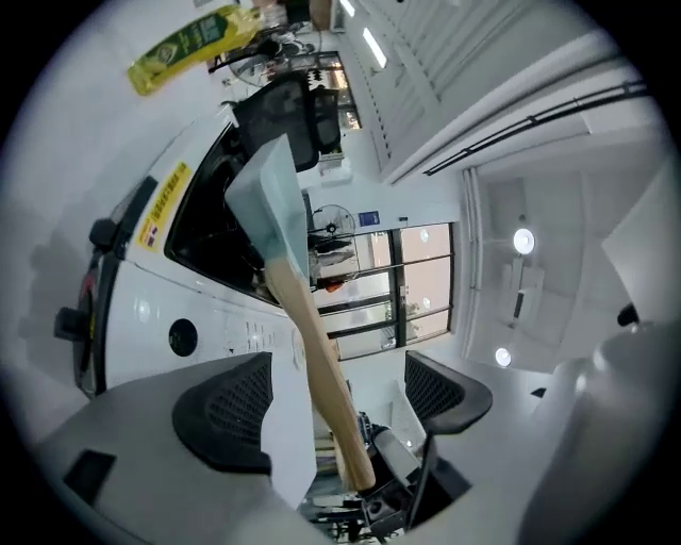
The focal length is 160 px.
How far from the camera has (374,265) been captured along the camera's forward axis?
4.028 m

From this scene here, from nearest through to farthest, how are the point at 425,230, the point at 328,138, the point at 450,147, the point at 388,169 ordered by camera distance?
the point at 328,138
the point at 450,147
the point at 388,169
the point at 425,230

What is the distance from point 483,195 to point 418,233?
2.399 meters

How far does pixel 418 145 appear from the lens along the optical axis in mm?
1775

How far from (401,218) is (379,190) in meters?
0.858

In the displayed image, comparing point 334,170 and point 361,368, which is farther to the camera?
point 361,368

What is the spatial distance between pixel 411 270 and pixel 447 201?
2.146 meters

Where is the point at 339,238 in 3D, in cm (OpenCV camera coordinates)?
(-1.9, -74.3, 345.1)

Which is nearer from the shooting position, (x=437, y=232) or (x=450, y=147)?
(x=450, y=147)

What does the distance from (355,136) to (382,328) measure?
5.045 meters

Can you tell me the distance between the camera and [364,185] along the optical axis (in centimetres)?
332.6

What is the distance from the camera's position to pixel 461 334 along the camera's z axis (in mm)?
4472

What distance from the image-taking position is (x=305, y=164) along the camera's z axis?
80.9cm

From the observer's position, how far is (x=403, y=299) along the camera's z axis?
4.259 metres

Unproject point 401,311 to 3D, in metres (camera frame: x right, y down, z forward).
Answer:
(1.721, 1.085, 4.331)

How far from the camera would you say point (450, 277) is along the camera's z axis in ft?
14.433

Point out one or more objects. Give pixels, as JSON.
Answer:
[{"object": "wooden handle", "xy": [319, 362]}]

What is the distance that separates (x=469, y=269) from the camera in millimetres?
3966
